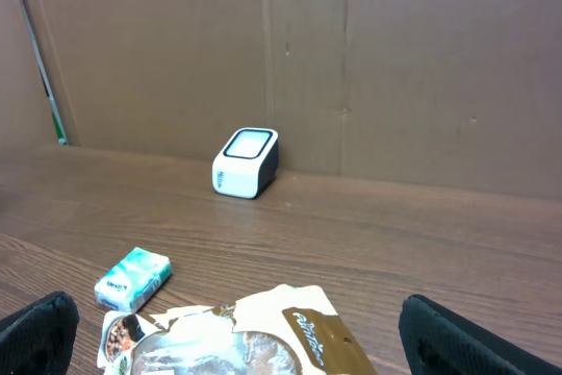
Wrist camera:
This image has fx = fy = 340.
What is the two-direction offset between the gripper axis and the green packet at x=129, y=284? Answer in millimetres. It's 118 mm left and 171 mm down.
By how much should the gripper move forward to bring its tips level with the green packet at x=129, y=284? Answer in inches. 8.2 in in the pointing direction.
